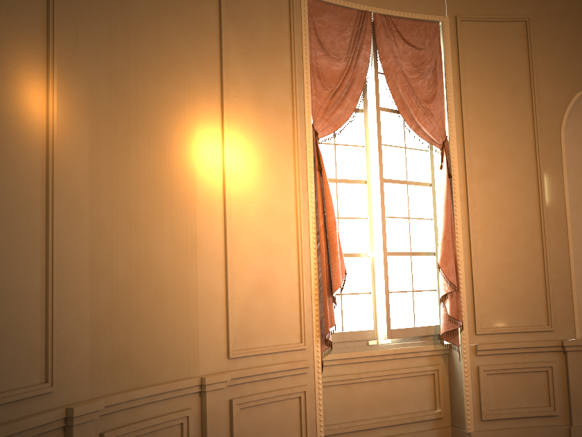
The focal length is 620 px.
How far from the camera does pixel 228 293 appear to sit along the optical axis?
4.11m

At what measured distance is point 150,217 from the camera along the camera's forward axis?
3696mm

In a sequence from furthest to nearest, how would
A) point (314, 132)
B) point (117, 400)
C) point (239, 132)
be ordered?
point (314, 132)
point (239, 132)
point (117, 400)

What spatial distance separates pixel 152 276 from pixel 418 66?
2989 millimetres

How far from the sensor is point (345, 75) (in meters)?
4.96

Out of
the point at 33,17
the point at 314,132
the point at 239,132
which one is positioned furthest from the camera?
the point at 314,132

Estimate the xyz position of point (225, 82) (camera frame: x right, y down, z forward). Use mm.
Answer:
(-450, -935, 4303)

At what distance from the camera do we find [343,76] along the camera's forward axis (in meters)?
4.95

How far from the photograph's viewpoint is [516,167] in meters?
5.31

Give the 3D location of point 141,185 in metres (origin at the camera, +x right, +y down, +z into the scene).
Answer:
(-0.86, -0.19, 3.67)

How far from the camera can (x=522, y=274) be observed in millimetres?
5195

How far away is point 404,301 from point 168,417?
90.8 inches

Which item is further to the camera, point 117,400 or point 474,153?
point 474,153

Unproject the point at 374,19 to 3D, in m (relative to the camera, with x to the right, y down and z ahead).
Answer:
(0.72, -1.70, 5.24)

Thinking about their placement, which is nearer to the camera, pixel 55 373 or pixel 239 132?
pixel 55 373

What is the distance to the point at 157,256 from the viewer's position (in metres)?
3.71

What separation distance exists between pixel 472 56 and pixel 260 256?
2.71 metres

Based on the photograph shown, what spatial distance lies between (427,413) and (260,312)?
6.22 ft

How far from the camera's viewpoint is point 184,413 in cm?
372

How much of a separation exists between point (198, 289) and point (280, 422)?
117 centimetres

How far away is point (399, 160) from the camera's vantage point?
5.30 meters

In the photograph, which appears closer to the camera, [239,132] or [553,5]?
[239,132]

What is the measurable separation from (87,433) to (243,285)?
58.2 inches
